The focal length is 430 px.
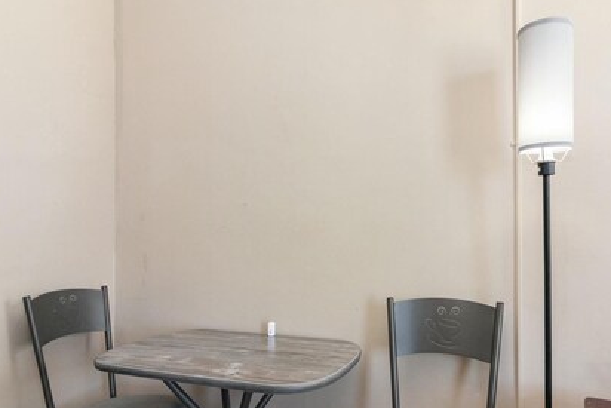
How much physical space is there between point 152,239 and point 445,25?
1679mm

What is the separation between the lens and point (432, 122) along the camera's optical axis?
5.61ft

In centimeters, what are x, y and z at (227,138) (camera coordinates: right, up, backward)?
(-36, 30, -209)

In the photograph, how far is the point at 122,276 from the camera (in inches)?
90.2

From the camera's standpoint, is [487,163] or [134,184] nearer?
[487,163]

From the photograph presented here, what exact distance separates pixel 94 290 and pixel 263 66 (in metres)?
1.35

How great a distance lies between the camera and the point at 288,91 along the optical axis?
1.97m

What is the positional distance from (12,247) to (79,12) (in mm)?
1180

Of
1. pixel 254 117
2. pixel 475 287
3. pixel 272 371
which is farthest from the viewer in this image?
pixel 254 117

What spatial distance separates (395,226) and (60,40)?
1789mm

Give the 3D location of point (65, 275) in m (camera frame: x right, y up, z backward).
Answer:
(-1.14, -0.35, -2.08)

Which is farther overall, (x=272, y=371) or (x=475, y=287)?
(x=475, y=287)

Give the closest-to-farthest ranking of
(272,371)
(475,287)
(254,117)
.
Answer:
(272,371) < (475,287) < (254,117)

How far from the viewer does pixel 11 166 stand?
190 centimetres

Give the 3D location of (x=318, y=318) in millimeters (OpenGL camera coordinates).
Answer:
(58, -503, -1834)

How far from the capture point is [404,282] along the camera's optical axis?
1707 mm

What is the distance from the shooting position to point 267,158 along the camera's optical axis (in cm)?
199

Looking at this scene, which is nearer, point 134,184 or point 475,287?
point 475,287

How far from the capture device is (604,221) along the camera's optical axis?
4.73 ft

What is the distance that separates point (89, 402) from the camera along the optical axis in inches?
84.4

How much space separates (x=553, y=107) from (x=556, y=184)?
37 centimetres

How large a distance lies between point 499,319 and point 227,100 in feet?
5.01

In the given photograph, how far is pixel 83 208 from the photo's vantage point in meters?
2.20
